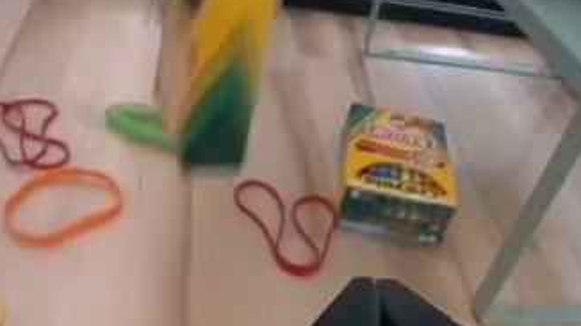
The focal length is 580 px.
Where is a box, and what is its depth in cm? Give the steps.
Location: (398, 180)
Endpoints: (343, 165), (454, 184)
Apparent size = sqrt((454 - 343)^2 + (184 - 165)^2) = 113 px
Physical size: about 7.4 cm
Depth = focal length * physical size / apparent size = 580 * 7.4 / 113 = 38.0 cm
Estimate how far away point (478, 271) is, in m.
0.362
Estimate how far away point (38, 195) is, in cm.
33.2
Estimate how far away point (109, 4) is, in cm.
52.1
